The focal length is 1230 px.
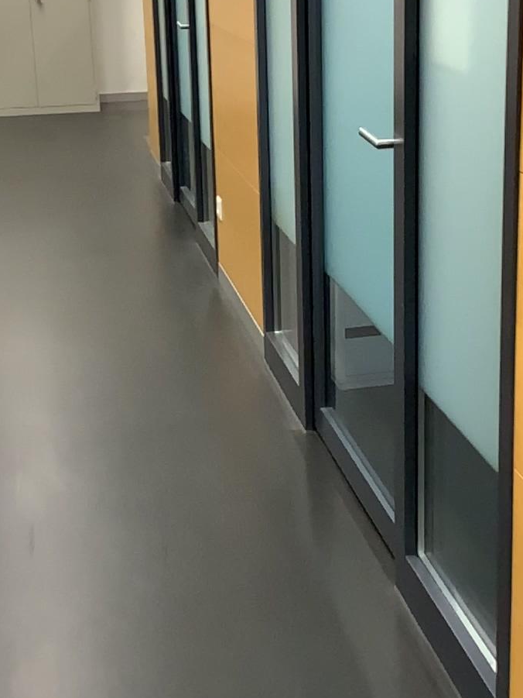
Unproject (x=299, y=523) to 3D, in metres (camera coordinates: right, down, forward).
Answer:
(0.10, 0.44, 3.16)

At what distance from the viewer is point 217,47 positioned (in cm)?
473

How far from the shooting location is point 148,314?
15.7 ft

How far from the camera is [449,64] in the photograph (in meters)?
2.16

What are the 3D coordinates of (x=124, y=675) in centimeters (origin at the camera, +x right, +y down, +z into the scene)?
(-28, 65, 256)

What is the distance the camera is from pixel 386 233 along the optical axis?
2867 mm

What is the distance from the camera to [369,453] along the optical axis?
3535 millimetres

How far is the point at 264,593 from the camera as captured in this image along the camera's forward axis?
2.84m

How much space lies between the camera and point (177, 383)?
13.4 feet

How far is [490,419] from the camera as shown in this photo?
222 centimetres

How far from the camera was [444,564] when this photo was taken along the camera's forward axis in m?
2.93

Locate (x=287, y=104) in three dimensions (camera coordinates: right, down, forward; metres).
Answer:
(0.07, -0.68, 3.41)
